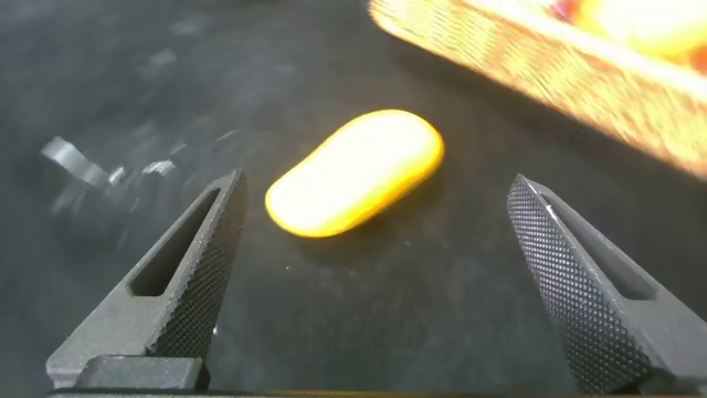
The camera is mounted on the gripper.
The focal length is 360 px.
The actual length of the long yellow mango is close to 0.117 m.
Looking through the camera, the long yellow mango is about 0.226 m away.
